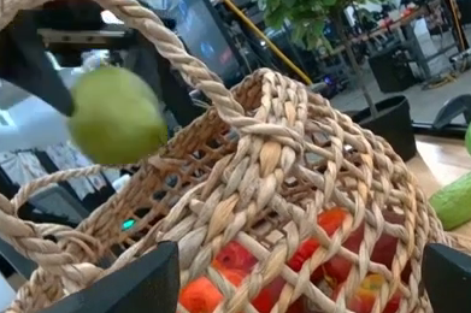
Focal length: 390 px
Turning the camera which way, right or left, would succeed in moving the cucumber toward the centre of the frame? Right.
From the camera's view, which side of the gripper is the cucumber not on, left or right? Left.
